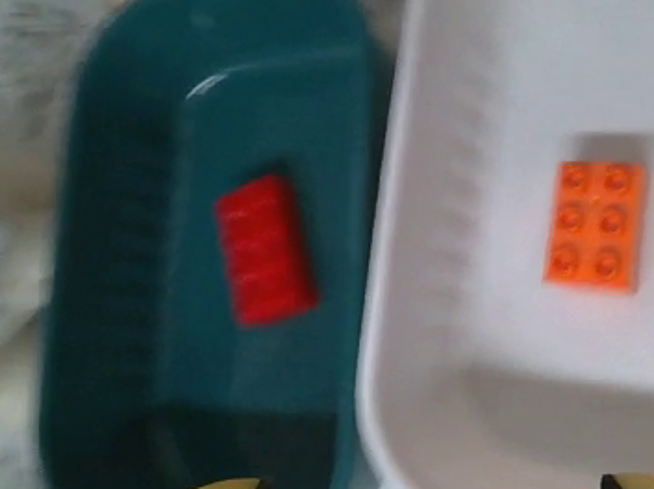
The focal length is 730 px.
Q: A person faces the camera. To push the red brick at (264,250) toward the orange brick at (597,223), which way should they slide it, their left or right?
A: left
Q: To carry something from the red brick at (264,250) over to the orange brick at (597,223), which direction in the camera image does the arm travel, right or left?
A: right
